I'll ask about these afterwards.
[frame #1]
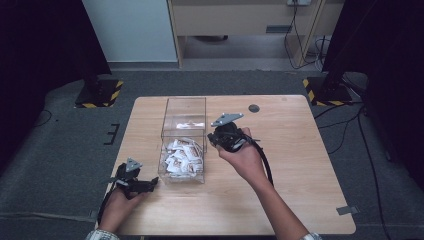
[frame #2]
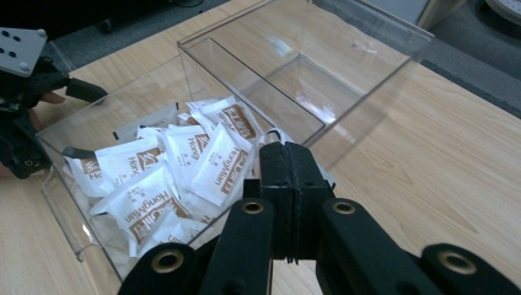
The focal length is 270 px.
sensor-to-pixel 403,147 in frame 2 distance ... 31.4 cm
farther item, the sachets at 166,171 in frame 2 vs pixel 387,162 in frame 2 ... pixel 387,162 in frame 2
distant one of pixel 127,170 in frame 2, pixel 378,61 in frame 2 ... pixel 378,61 in frame 2
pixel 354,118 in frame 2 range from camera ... 22.6 cm
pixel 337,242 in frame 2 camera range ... 6.2 cm
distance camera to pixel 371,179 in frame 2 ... 29.0 cm
